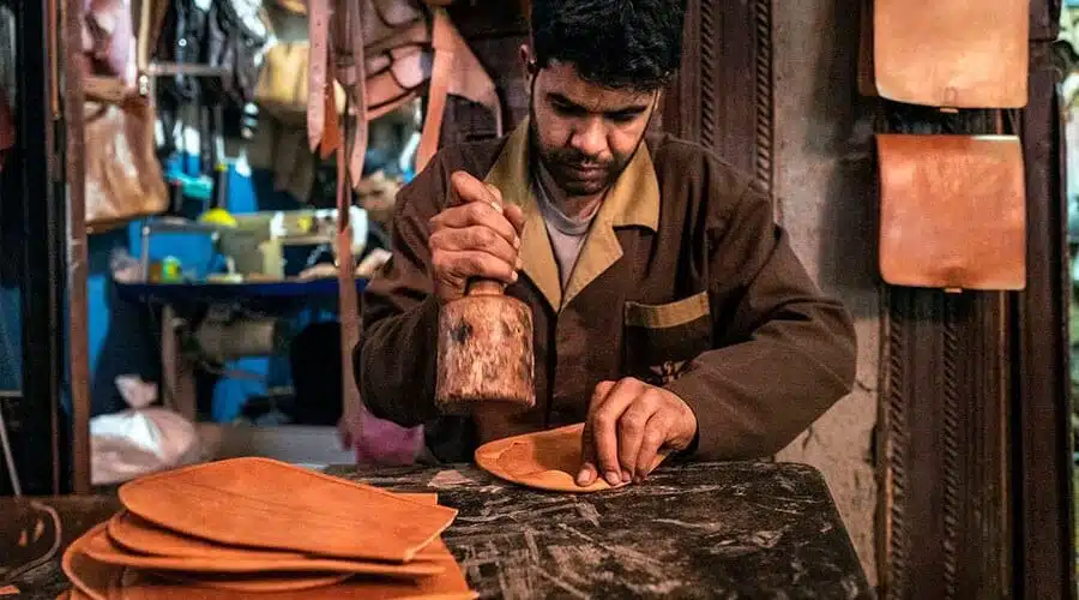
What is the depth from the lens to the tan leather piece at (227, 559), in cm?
63.8
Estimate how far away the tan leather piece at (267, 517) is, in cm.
76.4
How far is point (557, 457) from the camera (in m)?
1.12
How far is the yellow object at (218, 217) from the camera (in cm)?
431.6
